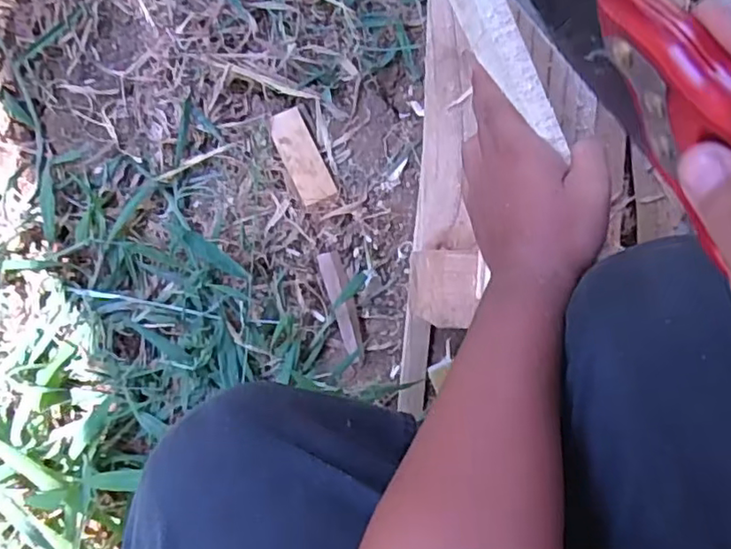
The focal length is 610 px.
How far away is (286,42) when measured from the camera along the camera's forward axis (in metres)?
0.588

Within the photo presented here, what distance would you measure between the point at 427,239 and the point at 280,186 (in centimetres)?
15.2

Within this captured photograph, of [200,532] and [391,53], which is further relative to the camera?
[391,53]

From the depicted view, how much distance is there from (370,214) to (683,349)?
0.370 m

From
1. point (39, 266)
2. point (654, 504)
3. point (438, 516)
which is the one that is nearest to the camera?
point (438, 516)

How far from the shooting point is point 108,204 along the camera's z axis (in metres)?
0.565

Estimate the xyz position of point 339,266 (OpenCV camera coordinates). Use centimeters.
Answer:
(-2.6, -0.7, 60.4)

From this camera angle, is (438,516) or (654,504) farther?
(654,504)

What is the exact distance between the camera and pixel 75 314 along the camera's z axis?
1.853 feet

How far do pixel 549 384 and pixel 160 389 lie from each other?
39.8 cm

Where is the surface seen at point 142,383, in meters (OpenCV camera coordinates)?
(-0.214, 0.104, 0.583)

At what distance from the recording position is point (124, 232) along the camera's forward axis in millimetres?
567

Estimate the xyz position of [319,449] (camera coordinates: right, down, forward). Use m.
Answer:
(-0.026, 0.099, 0.345)

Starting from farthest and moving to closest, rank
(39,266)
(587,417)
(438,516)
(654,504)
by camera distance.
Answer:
1. (39,266)
2. (587,417)
3. (654,504)
4. (438,516)

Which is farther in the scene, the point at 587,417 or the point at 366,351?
the point at 366,351

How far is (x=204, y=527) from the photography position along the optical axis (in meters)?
0.322

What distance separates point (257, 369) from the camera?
1.938 ft

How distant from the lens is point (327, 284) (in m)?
0.601

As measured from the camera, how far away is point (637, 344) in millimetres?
301

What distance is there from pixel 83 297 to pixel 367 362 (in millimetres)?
276

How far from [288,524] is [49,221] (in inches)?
15.30

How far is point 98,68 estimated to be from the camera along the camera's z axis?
0.566 metres

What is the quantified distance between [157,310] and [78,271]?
8.3 cm
